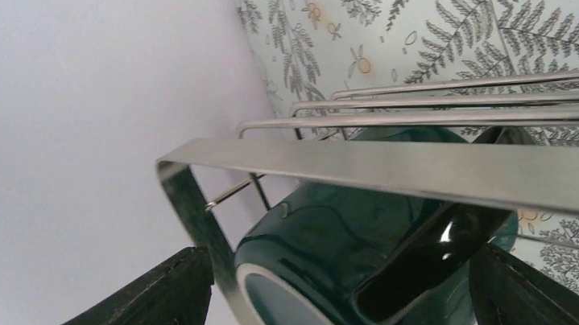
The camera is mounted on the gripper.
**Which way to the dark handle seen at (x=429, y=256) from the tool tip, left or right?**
right

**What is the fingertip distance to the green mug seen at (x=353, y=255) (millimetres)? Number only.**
10

